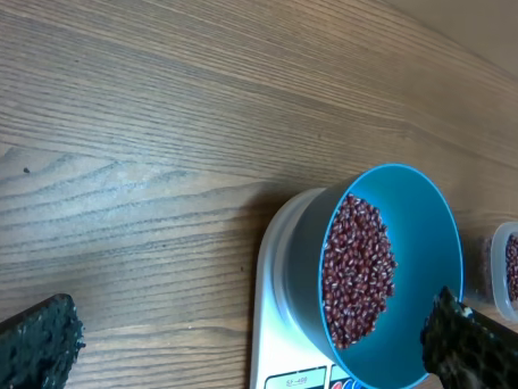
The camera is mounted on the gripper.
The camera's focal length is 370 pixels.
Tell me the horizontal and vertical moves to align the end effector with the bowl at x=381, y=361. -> You'd go 0.099 m right and 0.188 m down.
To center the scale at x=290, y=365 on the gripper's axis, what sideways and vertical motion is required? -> Move the gripper 0.026 m right and 0.202 m down.
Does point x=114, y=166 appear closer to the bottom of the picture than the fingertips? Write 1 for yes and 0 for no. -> 0.
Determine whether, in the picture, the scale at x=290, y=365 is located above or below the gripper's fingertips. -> The scale at x=290, y=365 appears below the gripper's fingertips in the picture.
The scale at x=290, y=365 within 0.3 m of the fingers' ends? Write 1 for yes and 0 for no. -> 1
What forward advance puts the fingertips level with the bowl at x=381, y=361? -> Close to 0.135 m.
